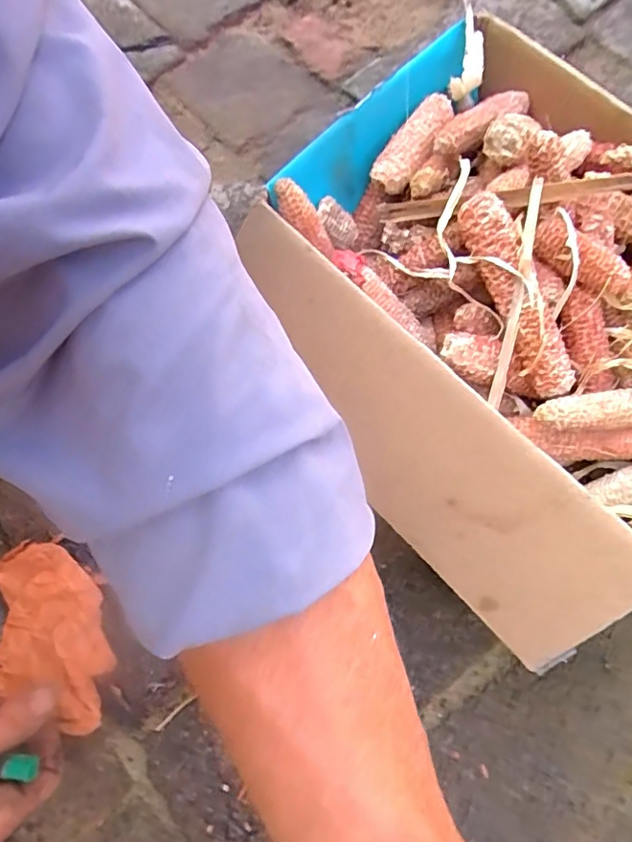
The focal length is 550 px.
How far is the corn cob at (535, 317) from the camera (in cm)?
35.5
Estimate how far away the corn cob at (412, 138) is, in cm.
39.8
